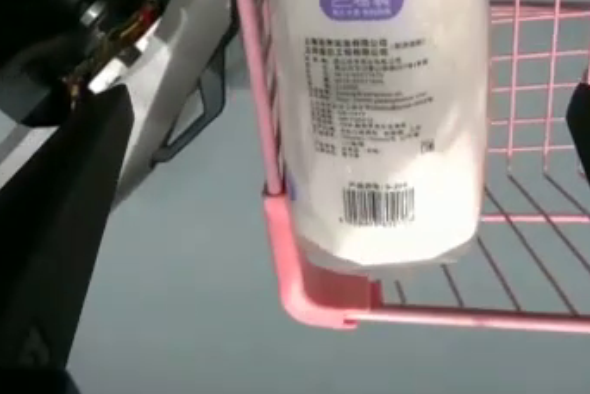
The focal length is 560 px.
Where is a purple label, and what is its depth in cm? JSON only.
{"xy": [363, 0], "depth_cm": 16.2}
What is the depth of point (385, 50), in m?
0.168
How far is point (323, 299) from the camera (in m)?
0.269
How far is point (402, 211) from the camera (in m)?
0.195
